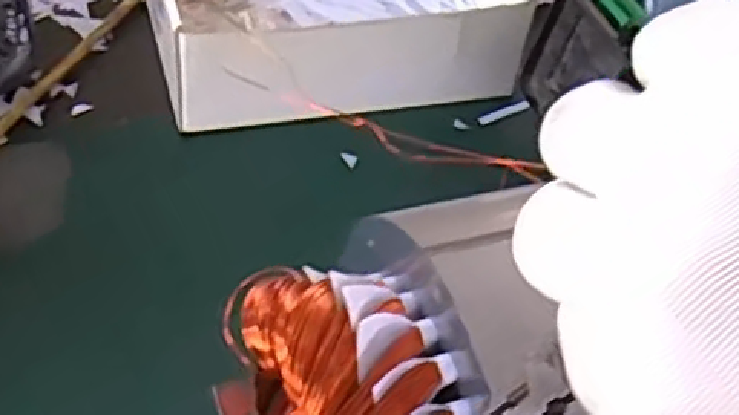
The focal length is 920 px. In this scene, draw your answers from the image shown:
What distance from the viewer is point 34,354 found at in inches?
18.40

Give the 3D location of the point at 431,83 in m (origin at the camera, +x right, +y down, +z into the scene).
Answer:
(0.041, -0.082, 0.604)

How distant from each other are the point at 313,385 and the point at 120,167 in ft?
1.11

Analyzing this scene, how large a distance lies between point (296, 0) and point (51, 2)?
19.2 cm

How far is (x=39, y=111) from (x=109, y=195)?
89 mm

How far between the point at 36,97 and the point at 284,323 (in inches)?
15.32

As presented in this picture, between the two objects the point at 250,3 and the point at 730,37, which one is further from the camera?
the point at 250,3

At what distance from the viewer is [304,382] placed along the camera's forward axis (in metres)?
0.27

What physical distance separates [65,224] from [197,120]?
0.10 meters

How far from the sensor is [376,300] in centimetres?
28.2

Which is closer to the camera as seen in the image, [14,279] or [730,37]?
[730,37]

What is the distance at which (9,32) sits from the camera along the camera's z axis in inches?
23.17

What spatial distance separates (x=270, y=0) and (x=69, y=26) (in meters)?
0.15

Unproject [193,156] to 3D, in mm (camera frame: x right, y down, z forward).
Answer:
(-112, -32, 577)

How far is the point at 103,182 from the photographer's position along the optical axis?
1.827ft

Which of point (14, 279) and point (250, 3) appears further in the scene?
point (250, 3)

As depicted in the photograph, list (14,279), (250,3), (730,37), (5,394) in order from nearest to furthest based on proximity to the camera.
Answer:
(730,37)
(5,394)
(14,279)
(250,3)

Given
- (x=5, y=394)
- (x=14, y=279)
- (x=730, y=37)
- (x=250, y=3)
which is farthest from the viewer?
(x=250, y=3)

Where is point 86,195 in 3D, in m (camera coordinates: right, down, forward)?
(-0.172, -0.008, 0.549)

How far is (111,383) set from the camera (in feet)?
1.52

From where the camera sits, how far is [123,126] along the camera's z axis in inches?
23.14

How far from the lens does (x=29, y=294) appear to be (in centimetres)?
49.4

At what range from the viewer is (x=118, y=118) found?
0.59 meters
